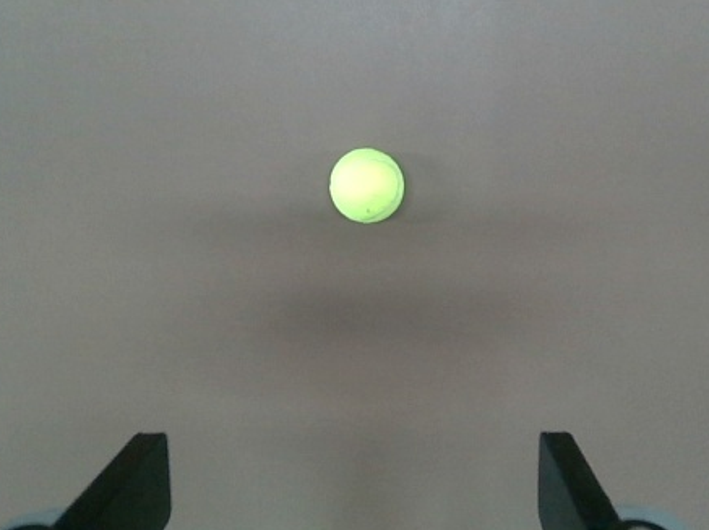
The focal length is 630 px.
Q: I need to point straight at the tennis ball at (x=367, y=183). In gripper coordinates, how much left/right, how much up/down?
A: left by 1.5cm, up by 5.0cm
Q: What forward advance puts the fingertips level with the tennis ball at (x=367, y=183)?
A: about 38.3cm
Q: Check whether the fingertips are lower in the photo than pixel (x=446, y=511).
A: no
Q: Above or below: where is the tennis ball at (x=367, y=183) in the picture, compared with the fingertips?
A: above
